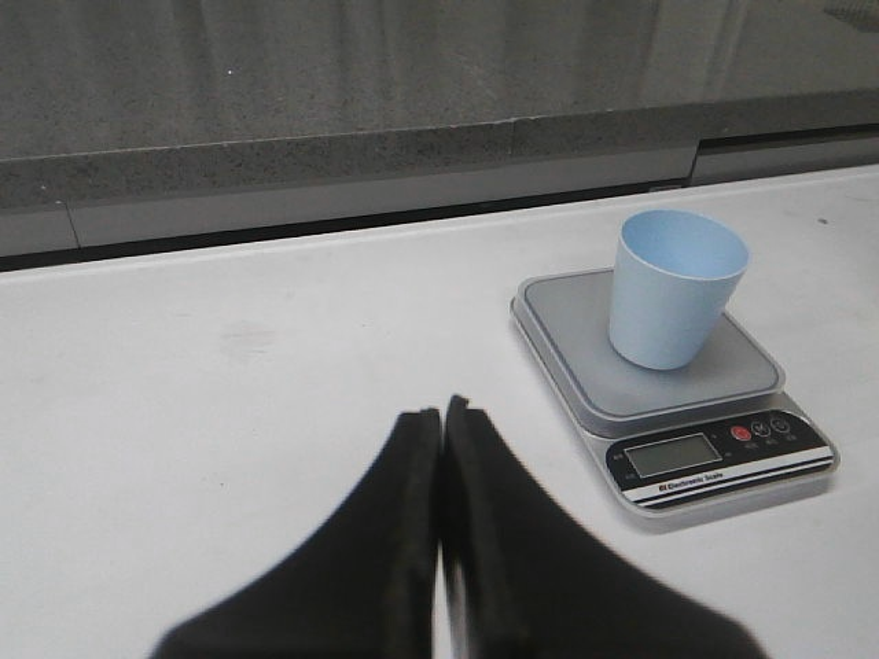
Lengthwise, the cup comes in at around 4.0 inches.
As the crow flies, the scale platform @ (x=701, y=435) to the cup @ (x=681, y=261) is 4.4 inches.
